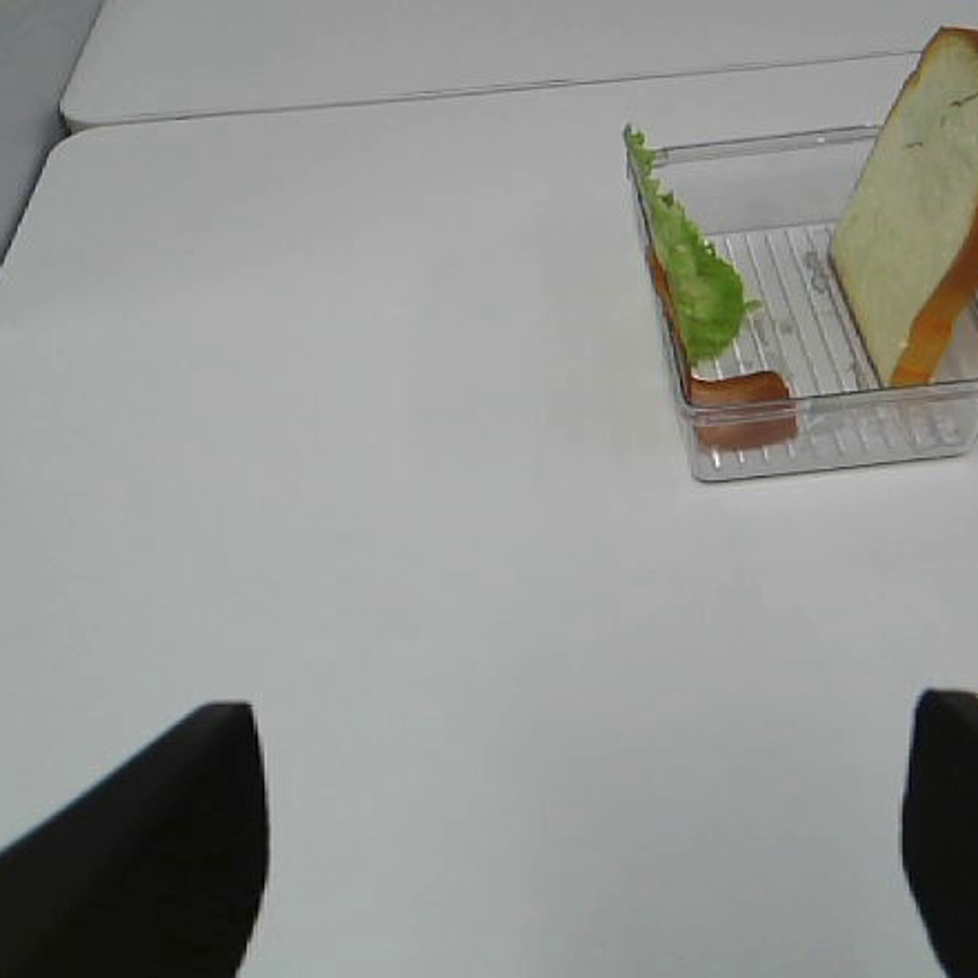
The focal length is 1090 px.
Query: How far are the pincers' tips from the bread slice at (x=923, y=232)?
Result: 400 mm
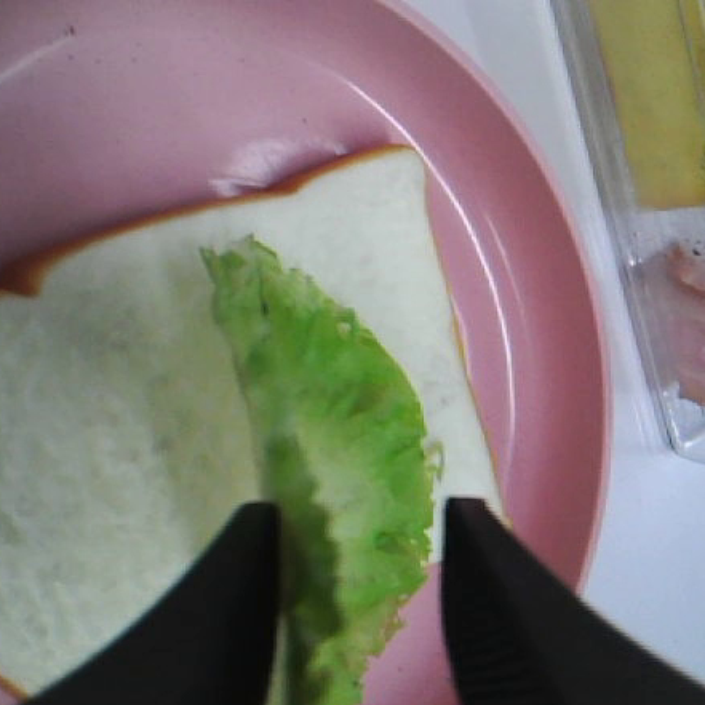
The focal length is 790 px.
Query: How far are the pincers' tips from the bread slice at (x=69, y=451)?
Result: 66 mm
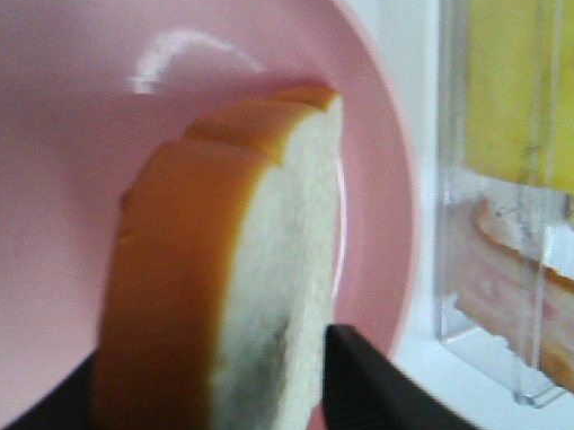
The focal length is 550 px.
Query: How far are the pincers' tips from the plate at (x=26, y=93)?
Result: 90 mm
